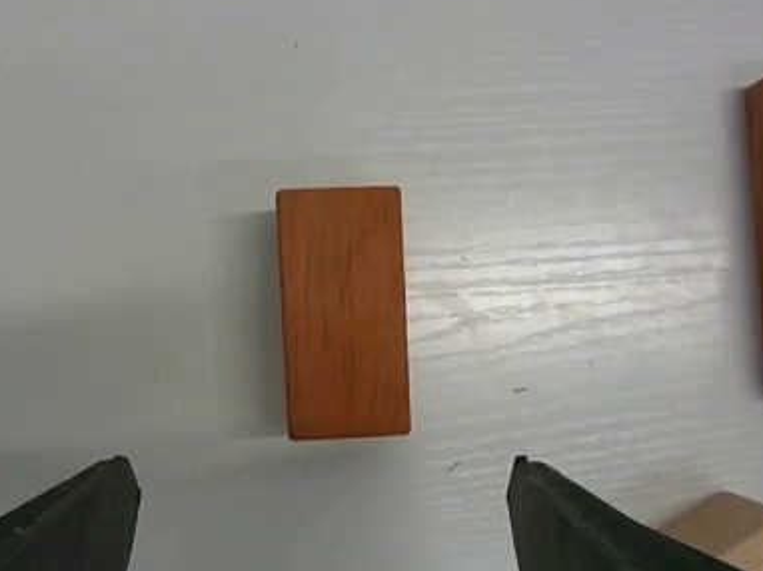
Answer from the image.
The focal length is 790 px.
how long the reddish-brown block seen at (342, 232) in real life Looks like 6 cm.
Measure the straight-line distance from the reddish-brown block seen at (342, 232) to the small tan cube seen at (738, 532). It comes to 13 cm.
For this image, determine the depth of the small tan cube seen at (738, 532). Close to 20 cm.
